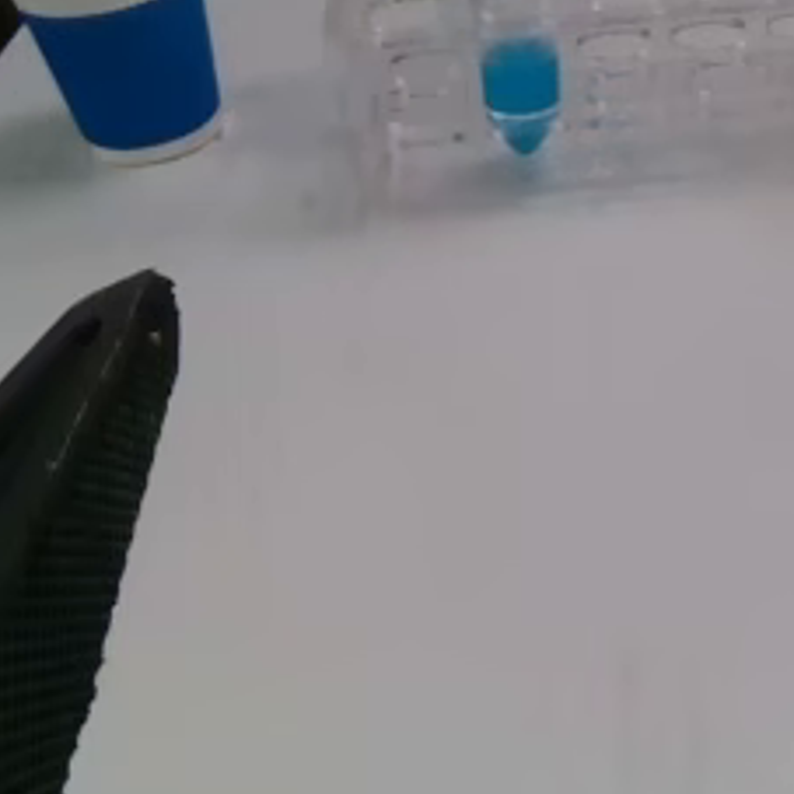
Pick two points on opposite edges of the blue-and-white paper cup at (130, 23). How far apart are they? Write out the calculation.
Physical size ≈ 6.4 cm
Edge pixels: (36, 37), (206, 12)
Apparent size = √((206 - 36)² + (37 - 12)²) = 172 px
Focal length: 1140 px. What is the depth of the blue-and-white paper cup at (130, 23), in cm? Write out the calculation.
Depth = focal length · physical size / apparent size = 1140 · 6.4 / 172 = 42.4 cm
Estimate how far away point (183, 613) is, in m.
0.287
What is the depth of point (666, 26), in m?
0.382
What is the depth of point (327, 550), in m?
0.298
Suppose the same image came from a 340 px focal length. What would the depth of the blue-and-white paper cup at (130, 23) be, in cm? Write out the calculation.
Depth = focal length · physical size / apparent size = 340 · 6.4 / 172 = 12.7 cm
